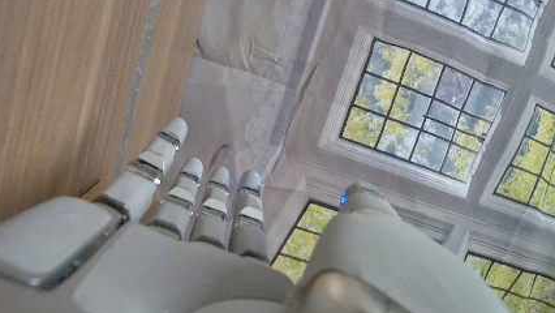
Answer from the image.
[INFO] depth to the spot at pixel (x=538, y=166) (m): 0.649
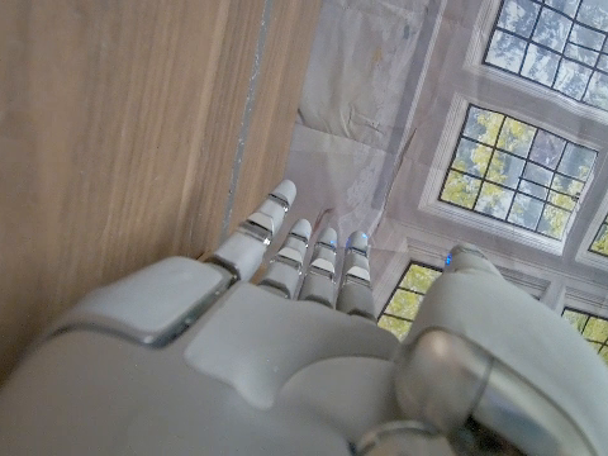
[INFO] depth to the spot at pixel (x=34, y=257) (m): 0.103
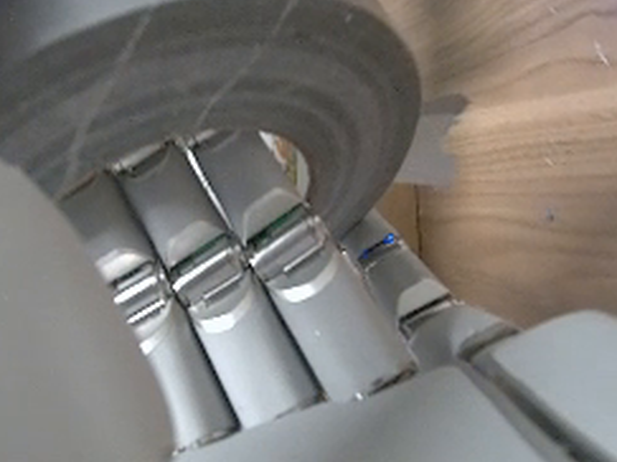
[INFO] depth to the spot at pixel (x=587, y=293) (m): 0.298
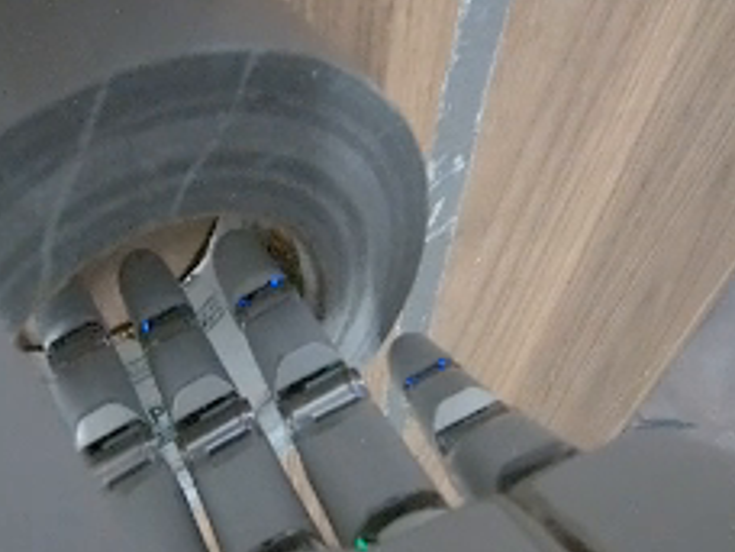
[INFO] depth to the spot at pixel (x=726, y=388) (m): 0.533
